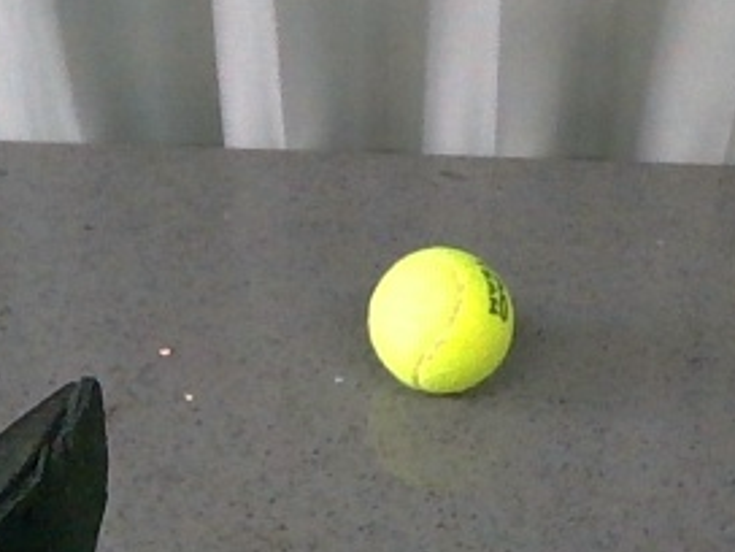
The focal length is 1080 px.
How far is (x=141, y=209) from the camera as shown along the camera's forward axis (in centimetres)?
64.7

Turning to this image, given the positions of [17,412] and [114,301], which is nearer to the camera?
[17,412]

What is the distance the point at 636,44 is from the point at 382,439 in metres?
0.337

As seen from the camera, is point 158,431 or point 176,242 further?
point 176,242

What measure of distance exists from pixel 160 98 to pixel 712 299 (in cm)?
38.8

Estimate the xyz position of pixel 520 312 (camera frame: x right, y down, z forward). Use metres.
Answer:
(0.081, 0.019, 0.571)

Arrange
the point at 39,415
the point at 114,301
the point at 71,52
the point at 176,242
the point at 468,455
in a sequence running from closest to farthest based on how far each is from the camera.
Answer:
the point at 39,415
the point at 468,455
the point at 114,301
the point at 176,242
the point at 71,52

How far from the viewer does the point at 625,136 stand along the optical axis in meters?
0.722

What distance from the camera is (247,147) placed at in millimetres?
721

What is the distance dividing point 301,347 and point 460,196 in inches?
6.91

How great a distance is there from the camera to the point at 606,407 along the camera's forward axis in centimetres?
51.3

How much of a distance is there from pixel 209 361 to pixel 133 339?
0.043 meters

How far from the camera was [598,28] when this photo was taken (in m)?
0.676

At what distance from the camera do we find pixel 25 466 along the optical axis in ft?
0.286

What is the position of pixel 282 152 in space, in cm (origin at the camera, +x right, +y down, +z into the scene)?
(-5.5, -8.1, 70.5)

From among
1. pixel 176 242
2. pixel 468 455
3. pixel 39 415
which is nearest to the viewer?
pixel 39 415

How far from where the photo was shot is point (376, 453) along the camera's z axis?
0.487 meters

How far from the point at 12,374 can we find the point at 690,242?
38.1 cm

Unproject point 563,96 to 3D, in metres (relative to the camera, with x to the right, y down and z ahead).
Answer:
(0.129, -0.118, 0.696)

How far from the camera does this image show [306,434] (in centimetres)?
49.6

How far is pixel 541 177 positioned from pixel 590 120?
61 mm

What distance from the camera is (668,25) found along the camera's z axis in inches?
26.11
